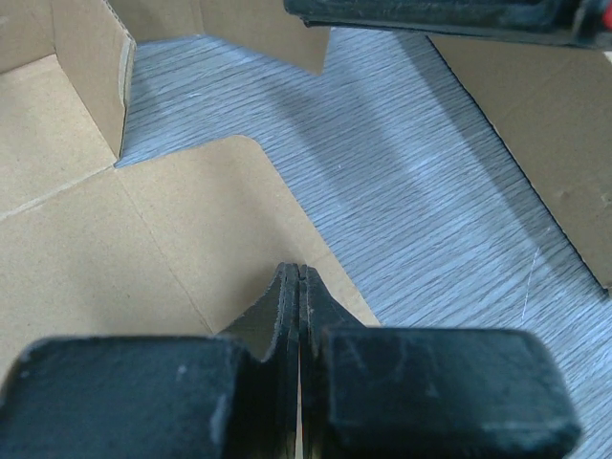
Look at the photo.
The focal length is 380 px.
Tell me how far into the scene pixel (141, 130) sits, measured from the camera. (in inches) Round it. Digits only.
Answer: 6
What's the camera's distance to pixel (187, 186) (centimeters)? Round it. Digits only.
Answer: 16
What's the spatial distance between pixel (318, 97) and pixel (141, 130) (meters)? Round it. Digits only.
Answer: 0.08
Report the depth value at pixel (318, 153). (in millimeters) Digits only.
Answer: 172
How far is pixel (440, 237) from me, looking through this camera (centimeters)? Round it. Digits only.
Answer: 17
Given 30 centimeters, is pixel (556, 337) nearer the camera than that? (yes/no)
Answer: yes
